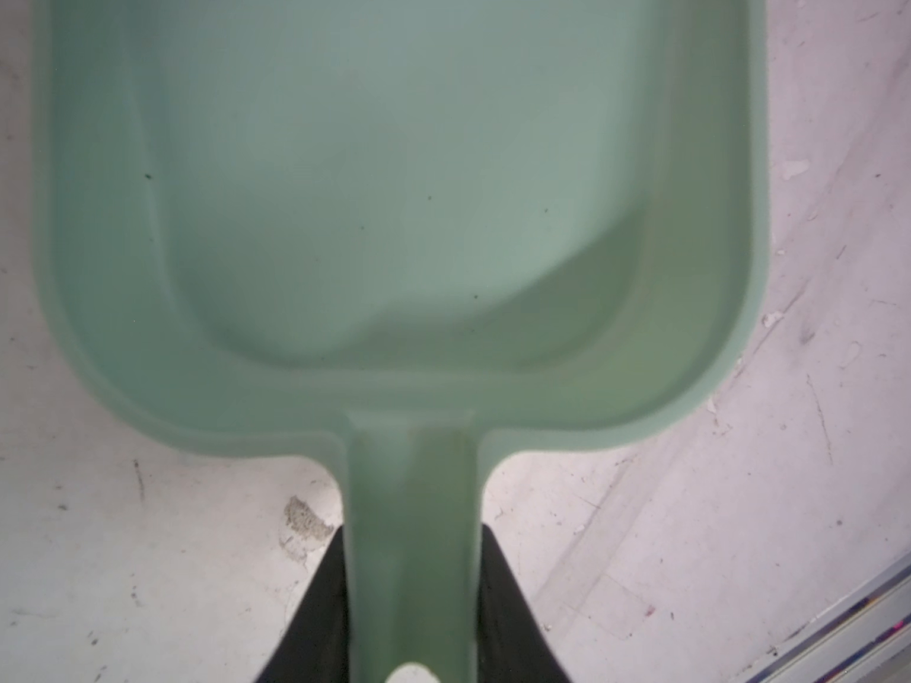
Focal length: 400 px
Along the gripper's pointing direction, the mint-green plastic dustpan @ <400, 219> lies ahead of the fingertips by 4 cm.
